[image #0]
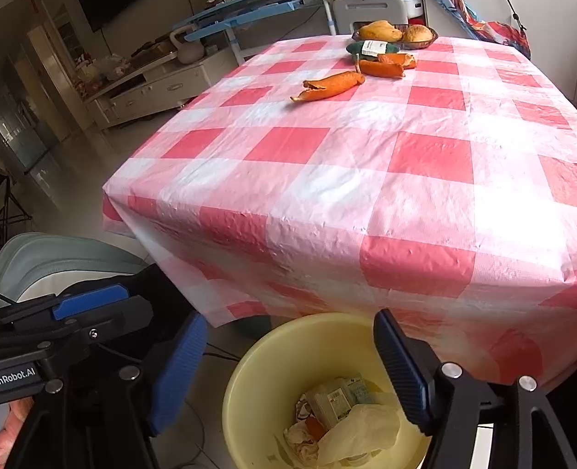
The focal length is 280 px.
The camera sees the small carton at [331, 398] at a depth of 36.8 centimeters.
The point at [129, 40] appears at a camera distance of 165.0 centimeters.
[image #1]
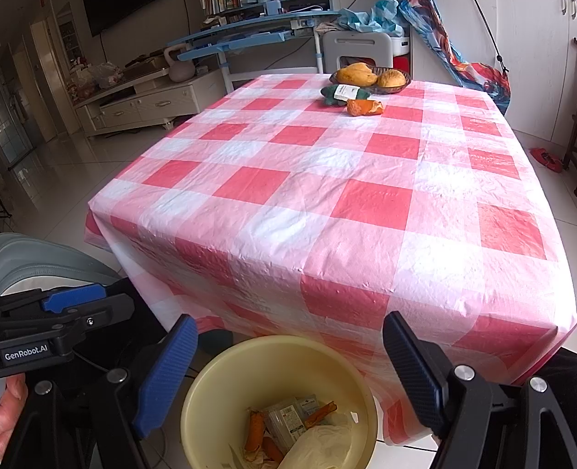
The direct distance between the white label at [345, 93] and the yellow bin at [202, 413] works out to 46.2 centimeters.
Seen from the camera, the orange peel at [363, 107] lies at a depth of 33.5 centimeters.
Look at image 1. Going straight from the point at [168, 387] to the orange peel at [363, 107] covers 36.3 centimeters.
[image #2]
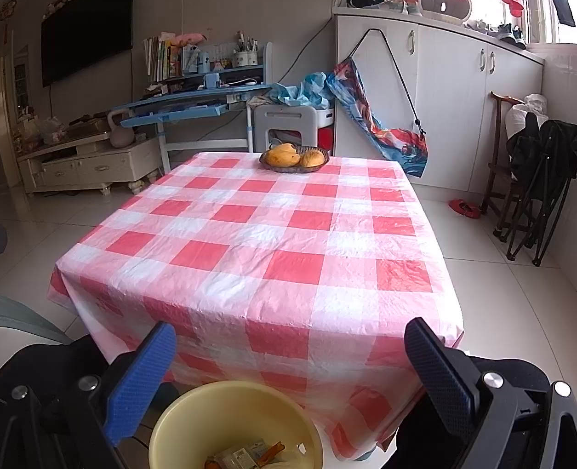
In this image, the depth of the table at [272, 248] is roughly 32.3 centimeters.
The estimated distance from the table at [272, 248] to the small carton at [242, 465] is 37.5 centimeters.
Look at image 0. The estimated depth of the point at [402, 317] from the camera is 21.4 centimeters.
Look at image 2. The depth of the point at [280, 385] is 31.1 centimeters.
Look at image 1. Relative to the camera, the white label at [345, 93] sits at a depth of 36.0 centimeters.
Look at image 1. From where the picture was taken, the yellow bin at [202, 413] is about 28.1 centimeters away.
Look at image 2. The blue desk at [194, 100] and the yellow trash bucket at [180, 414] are 127.7 centimeters apart.
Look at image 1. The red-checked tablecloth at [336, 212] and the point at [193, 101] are 155.9 centimeters apart.
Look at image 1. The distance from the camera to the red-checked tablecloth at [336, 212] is 20.7 centimeters.
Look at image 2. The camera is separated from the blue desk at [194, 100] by 118.4 centimeters.
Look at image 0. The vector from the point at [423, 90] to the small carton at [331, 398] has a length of 41.7 centimeters.
